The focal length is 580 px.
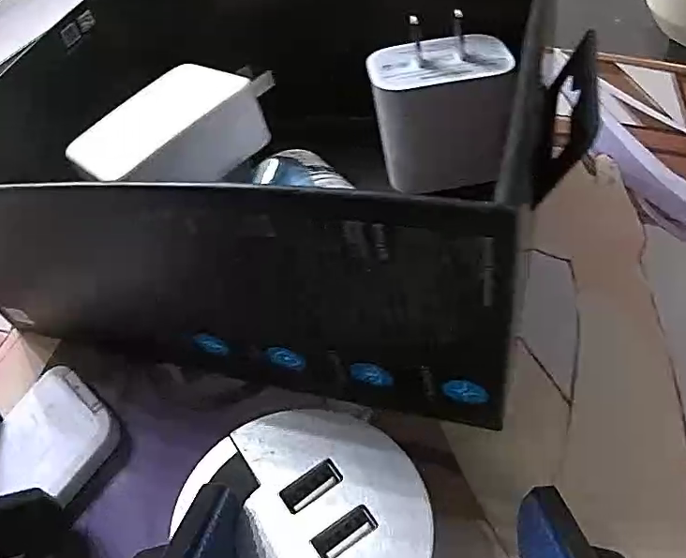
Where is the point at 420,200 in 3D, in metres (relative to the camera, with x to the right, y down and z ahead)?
(0.011, -0.011, 0.081)

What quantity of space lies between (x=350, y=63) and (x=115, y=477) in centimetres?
15.2

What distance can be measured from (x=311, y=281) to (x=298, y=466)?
4.2 cm

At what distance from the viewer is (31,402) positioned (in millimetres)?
159

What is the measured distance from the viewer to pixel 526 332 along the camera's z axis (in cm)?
14.7

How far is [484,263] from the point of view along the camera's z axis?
0.285ft

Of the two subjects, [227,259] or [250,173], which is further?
[250,173]

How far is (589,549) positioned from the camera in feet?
0.279

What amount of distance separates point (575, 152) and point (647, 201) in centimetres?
7.9

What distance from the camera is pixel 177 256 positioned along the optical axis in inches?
4.42

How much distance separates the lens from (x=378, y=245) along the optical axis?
0.092 m

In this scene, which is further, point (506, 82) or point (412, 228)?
point (506, 82)

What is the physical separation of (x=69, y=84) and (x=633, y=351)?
21.1 centimetres

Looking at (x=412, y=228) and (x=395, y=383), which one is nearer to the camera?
(x=412, y=228)

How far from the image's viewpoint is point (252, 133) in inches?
6.92

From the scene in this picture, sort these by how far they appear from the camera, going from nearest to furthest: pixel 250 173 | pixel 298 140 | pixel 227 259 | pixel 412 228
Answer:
1. pixel 412 228
2. pixel 227 259
3. pixel 250 173
4. pixel 298 140

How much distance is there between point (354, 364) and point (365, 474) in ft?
0.080

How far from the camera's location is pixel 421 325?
0.106m

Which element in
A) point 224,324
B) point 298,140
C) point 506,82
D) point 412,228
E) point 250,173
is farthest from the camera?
point 298,140

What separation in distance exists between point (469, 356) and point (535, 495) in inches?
1.25

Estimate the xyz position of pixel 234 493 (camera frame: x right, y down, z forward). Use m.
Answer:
(-0.023, 0.044, 0.113)

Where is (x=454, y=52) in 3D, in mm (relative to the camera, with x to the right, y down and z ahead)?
(32, -69, 162)

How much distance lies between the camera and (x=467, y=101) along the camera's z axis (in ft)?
0.516
